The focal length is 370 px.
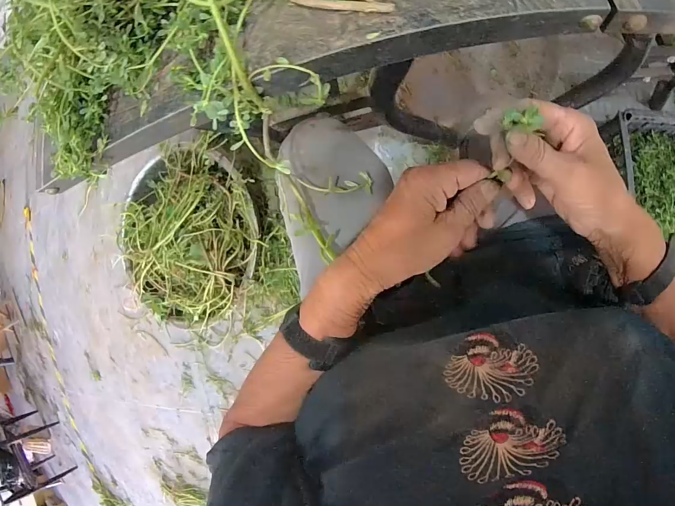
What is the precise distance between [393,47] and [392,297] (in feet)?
0.713

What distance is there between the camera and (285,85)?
0.292m

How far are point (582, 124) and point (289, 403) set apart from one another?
304mm

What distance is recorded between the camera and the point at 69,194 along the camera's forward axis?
137.8cm

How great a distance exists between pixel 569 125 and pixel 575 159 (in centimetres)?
2.5

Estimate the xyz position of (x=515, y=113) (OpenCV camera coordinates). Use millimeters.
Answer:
(117, -90, 205)

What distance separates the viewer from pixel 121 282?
4.273 feet

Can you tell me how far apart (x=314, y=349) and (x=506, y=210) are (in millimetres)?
277

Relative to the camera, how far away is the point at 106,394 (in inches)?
55.78

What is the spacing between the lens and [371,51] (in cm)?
26.0

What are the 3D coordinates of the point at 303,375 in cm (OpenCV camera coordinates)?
(-2.7, 9.8, 27.8)

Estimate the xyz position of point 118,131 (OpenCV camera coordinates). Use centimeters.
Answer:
(-23.7, -12.8, 32.8)

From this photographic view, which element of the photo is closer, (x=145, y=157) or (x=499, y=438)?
(x=499, y=438)

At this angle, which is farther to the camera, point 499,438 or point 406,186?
point 406,186

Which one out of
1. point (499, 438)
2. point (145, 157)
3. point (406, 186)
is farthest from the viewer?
point (145, 157)

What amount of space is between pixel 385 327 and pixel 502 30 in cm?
26.5

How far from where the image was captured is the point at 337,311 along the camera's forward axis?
0.261 metres

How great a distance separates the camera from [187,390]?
122.4 centimetres

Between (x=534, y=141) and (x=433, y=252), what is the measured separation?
0.103 meters

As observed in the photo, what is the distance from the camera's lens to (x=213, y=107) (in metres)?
0.276

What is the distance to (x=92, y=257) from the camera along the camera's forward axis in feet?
4.511

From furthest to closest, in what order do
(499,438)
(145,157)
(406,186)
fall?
(145,157), (406,186), (499,438)
